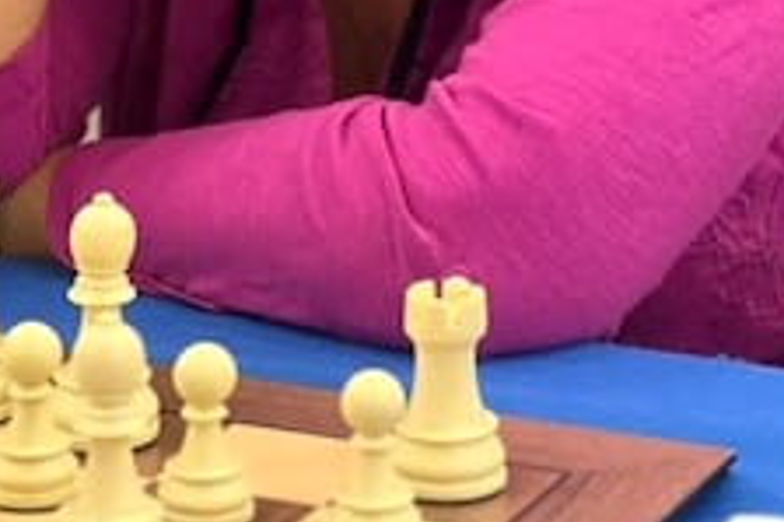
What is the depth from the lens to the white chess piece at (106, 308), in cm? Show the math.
Opposite edges: (81, 208), (81, 440)
Real size across the line of sight ≈ 5.6 cm
Size in pixels = 440 - 208 = 232 px
Focal length ≈ 5270 px
Depth = focal length * real size / size in pixels = 5270 * 5.6 / 232 = 127.2 cm
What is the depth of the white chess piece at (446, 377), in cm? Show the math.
Opposite edges: (430, 280), (459, 504)
Real size across the line of sight ≈ 5.4 cm
Size in pixels = sqrt((459 - 430)^2 + (504 - 280)^2) = 226 px
Depth = focal length * real size / size in pixels = 5270 * 5.4 / 226 = 125.9 cm
